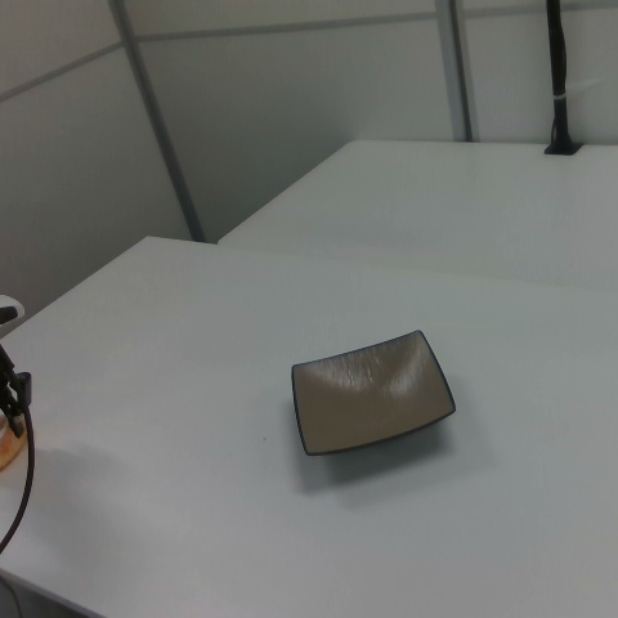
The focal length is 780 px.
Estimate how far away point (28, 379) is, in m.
1.186
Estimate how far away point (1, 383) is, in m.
1.169
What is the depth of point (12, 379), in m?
1.174
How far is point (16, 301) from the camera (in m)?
1.163
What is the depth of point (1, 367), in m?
1.166
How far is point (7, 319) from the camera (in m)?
1.151
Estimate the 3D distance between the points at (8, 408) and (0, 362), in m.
0.076
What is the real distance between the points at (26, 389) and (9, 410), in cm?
4.6
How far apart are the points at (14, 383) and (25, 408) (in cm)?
4.3
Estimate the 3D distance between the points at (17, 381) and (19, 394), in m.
0.020
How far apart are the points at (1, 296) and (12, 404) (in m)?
0.170
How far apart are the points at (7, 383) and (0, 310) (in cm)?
11.3
